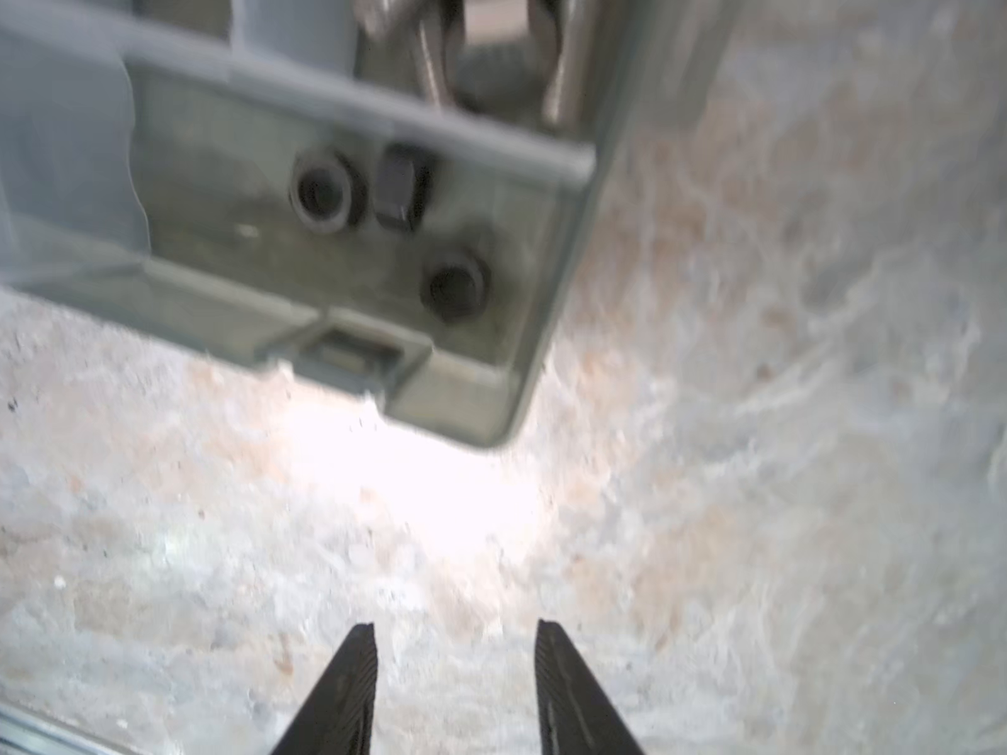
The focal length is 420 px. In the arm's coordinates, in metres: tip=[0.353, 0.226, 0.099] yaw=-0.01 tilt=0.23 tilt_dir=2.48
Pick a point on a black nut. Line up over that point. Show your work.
Black nut: pixel (326, 182)
Spot straight below the gripper: (486, 470)
Error right in the picture ~ -0.054 m
Error up in the picture ~ 0.098 m
Picture right, in the arm's axes = (cos(yaw), sin(yaw)) = (cos(-0.01), sin(-0.01)) = (1.000, -0.010)
Picture up, in the arm's axes = (-sin(yaw), cos(yaw)) = (0.010, 1.000)
Move = error right * picture right + error up * picture up = -0.054 * (1.000, -0.010) + 0.098 * (0.010, 1.000) = (-0.053, 0.099) m
Target = tip + move = (0.353, 0.226) + (-0.053, 0.099) = (0.300, 0.325) m
Distance to move = sqrt((-0.053)**2 + 0.099**2) = 0.112 m
Lined up already (within 0.02 m)? 0.112 >= 0.02, so no
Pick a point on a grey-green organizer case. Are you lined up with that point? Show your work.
Grey-green organizer case: pixel (91, 137)
Spot straight below the gripper: (486, 470)
Error right in the picture ~ -0.121 m
Error up in the picture ~ 0.110 m
Picture right, in the arm's axes = (cos(yaw), sin(yaw)) = (cos(-0.01), sin(-0.01)) = (1.000, -0.010)
Picture up, in the arm's axes = (-sin(yaw), cos(yaw)) = (0.010, 1.000)
Move = error right * picture right + error up * picture up = -0.121 * (1.000, -0.010) + 0.110 * (0.010, 1.000) = (-0.120, 0.111) m
Target = tip + move = (0.353, 0.226) + (-0.120, 0.111) = (0.233, 0.337) m
Distance to move = sqrt((-0.120)**2 + 0.111**2) = 0.163 m
Lined up (within 0.02 m)? 0.163 >= 0.02, so no
